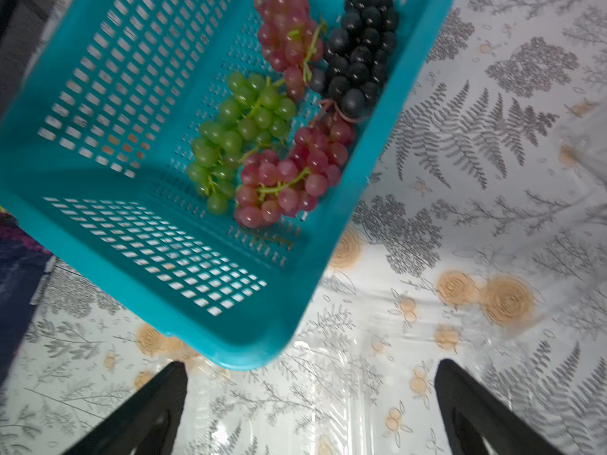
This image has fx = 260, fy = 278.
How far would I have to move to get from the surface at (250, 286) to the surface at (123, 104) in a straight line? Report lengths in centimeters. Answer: 20.7 cm
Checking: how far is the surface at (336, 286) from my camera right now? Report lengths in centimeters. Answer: 23.6 cm
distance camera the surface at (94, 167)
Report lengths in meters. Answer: 0.244 m
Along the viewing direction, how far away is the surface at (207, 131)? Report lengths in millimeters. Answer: 252 mm
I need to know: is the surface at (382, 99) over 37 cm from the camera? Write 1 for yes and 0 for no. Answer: 0
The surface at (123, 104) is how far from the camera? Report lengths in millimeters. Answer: 247 mm
